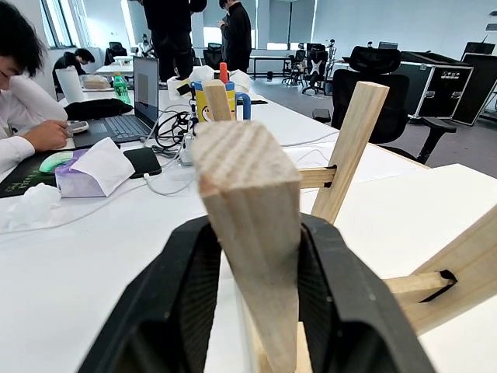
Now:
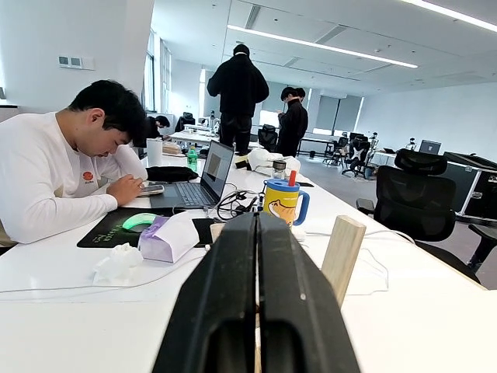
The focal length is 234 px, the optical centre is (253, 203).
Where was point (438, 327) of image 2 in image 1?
[382, 205]
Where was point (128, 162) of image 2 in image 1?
[36, 101]
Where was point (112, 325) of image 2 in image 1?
[35, 265]
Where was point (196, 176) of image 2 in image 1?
[130, 107]
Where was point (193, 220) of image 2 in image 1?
[126, 151]
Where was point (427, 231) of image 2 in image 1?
[380, 131]
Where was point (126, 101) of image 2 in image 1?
[0, 16]
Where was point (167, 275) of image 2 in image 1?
[99, 209]
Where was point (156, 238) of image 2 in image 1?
[74, 171]
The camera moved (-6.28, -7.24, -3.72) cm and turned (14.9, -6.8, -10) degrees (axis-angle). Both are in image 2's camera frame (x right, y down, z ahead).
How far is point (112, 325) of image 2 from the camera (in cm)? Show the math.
Same point in image 1: (35, 265)
Lens distortion: small
Corrected for the turn = (35, 265) rotated by (-14.9, 6.8, 10) degrees = (55, 288)
Shift in x = 55 - 112 = -57 px
Pixels from centre = 55 - 253 = -198 px
Depth = (focal length · move right - pixels from centre · move ahead) / shift = (234 · (-6.28) - (-198) · (-3.72)) / (-57) = (-1469.52 - 736.56) / (-57) = -2206.08 / (-57) = 38.7 cm
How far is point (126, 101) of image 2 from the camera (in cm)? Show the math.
Same point in image 1: (0, 16)
Lens distortion: too large to triangulate
Estimated depth ≈ 81.6 cm
